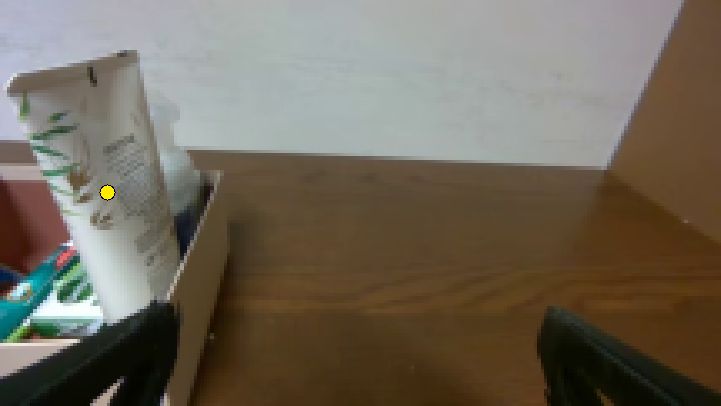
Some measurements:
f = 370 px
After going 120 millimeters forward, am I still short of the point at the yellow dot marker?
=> no
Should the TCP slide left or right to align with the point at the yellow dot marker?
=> left
